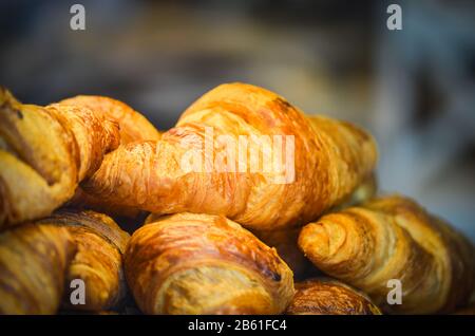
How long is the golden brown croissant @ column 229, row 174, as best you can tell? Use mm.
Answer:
~140 mm.
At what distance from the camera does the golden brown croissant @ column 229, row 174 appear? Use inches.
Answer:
~15.9 in.
